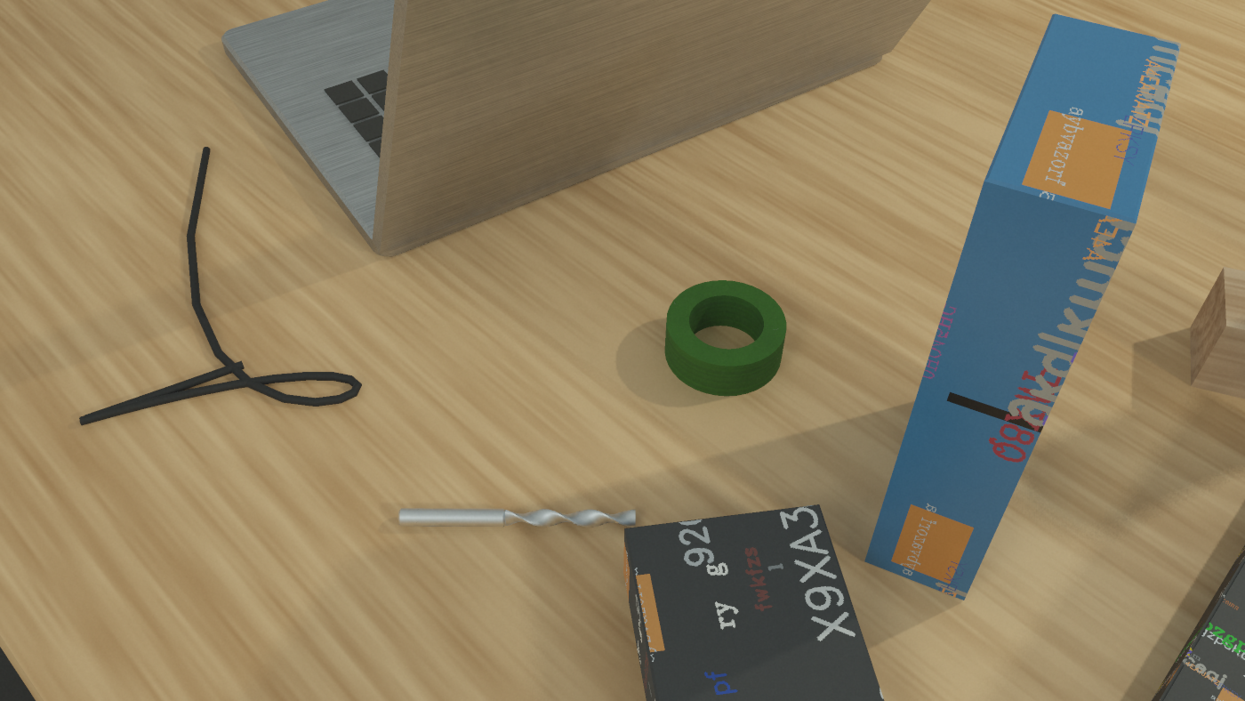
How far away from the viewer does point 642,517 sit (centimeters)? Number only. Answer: 43.1
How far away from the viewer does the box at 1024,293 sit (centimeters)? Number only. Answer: 30.4
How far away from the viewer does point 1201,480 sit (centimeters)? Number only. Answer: 44.6
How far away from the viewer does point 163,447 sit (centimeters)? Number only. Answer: 45.1
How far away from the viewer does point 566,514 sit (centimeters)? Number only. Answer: 42.4
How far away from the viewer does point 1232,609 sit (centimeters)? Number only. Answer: 37.4
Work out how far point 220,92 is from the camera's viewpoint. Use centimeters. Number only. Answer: 62.0
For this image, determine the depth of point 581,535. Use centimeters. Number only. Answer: 42.5
